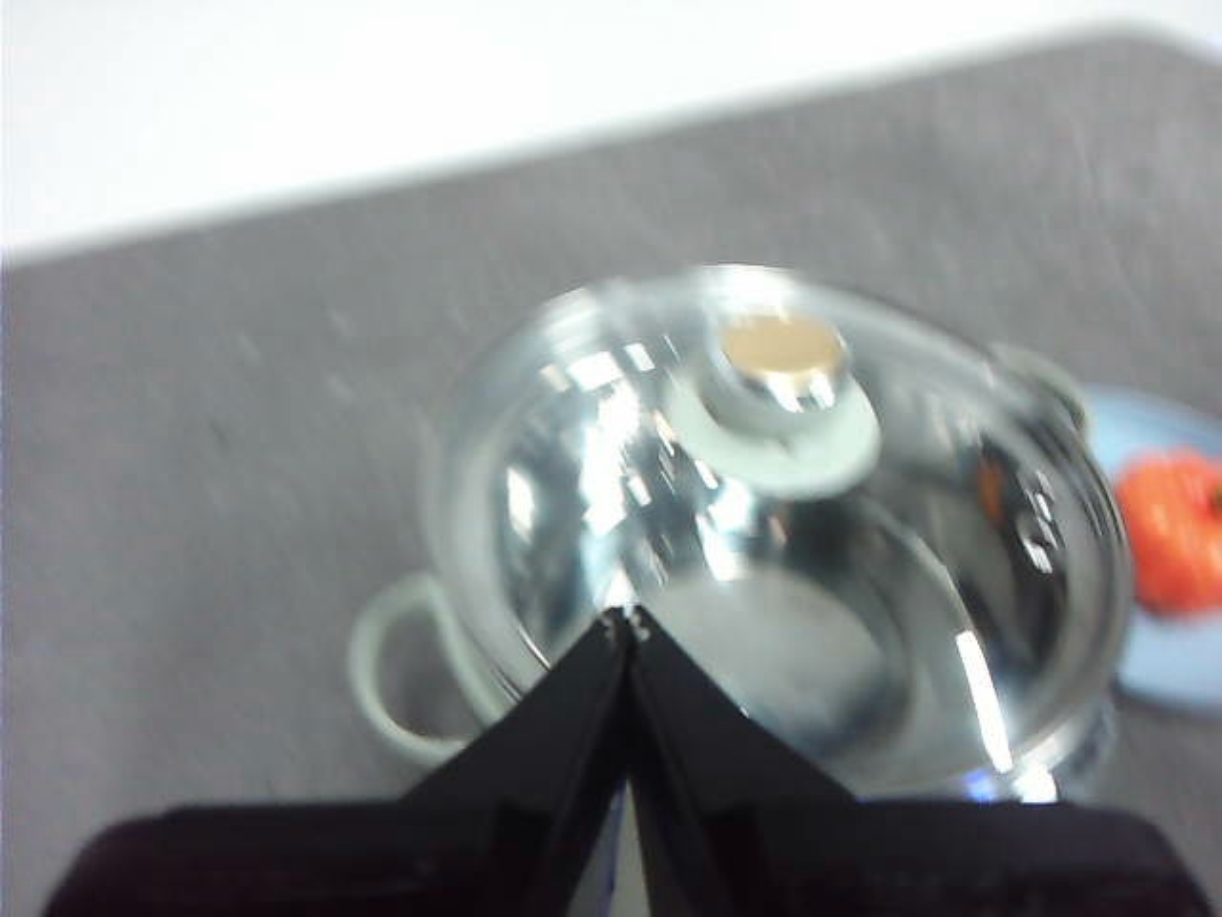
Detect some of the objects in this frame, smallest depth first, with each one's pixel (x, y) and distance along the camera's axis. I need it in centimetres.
1. silver metal pot: [904, 556], 37.4 cm
2. blue plate: [1179, 663], 40.7 cm

